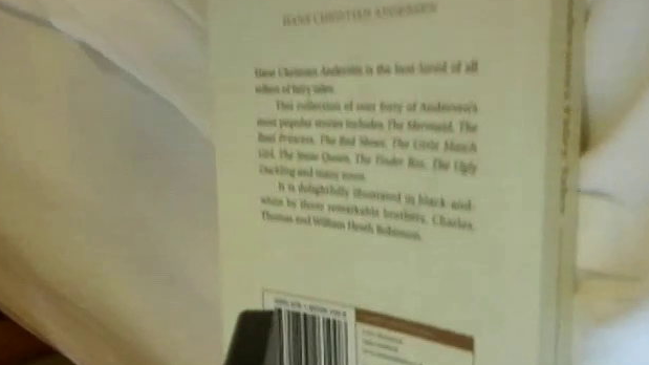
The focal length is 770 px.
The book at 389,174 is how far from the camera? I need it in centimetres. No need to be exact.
Roughly 24 cm.

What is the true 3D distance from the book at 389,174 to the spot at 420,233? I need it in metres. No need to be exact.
0.02 m or so.

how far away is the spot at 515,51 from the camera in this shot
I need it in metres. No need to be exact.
The camera is 0.20 m from the spot at 515,51.

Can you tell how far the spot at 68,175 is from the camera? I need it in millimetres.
Roughly 429 mm.

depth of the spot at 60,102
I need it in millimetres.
418 mm, roughly.

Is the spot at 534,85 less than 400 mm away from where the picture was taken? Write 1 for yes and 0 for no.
1

